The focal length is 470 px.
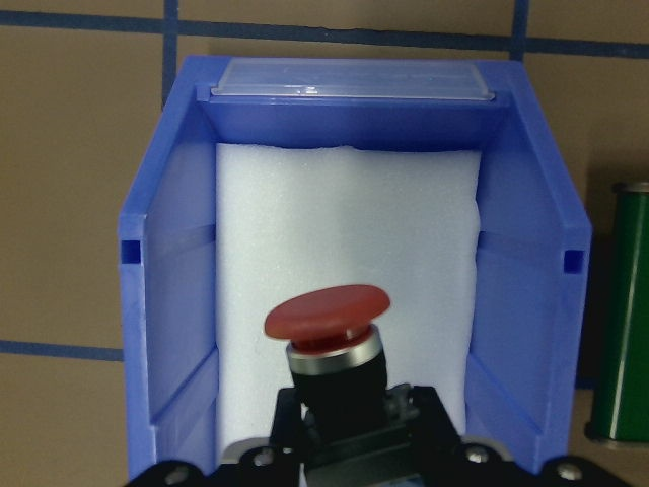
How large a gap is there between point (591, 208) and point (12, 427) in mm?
461

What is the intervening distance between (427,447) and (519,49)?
0.957ft

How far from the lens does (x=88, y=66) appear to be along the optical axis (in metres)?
0.328

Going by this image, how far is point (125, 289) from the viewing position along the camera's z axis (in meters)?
0.206

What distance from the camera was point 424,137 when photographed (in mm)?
293

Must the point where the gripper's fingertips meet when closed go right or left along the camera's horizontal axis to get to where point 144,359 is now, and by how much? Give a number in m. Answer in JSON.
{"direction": "left", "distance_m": 0.094}

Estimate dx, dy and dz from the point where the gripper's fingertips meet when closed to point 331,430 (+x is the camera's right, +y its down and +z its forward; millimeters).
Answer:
(-11, -3, -23)

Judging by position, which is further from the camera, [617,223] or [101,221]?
[101,221]

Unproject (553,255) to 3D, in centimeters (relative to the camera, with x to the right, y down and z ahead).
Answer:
(10.0, 0.4, 20.8)

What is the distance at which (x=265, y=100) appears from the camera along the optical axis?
0.267 meters

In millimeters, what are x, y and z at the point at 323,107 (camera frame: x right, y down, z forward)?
(-2, -79, 269)

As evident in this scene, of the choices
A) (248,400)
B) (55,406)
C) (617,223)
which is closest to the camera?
(617,223)

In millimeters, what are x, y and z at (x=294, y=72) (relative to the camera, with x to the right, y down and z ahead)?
(-19, -101, 273)

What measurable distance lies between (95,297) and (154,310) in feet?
0.514

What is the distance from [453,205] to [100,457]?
0.322 meters

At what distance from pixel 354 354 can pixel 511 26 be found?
28.7 cm

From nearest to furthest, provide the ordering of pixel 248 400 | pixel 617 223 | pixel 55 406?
1. pixel 617 223
2. pixel 248 400
3. pixel 55 406

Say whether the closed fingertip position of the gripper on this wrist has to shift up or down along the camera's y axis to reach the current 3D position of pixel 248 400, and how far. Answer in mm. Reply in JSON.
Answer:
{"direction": "down", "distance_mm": 49}

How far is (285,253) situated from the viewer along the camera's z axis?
310 millimetres

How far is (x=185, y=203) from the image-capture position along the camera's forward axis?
25.4cm

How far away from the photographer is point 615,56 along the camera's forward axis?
0.322 metres

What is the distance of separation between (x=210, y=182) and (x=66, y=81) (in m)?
0.136

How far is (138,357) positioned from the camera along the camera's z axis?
0.687 ft

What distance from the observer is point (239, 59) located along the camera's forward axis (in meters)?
0.281

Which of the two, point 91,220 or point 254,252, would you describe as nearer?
point 254,252

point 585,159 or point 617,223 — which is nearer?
point 617,223

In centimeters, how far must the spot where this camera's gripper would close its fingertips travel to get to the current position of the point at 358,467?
2.8
